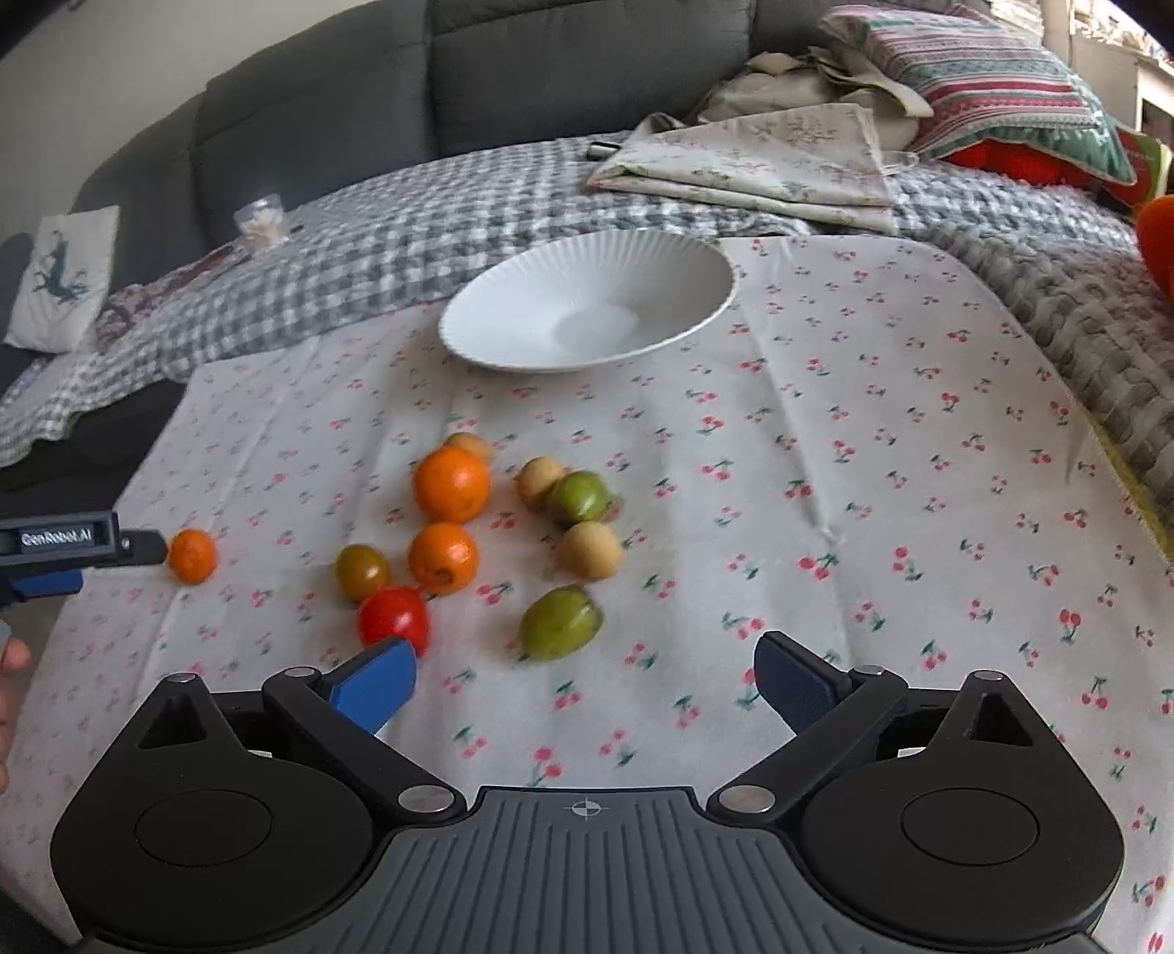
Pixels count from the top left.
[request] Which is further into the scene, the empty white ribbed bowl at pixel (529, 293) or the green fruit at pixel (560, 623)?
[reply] the empty white ribbed bowl
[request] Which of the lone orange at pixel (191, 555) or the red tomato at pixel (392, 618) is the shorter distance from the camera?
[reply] the red tomato
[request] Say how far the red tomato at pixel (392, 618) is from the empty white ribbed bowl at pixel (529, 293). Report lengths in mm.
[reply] approximately 305 mm
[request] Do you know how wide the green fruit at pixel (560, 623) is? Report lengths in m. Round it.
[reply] approximately 0.04 m
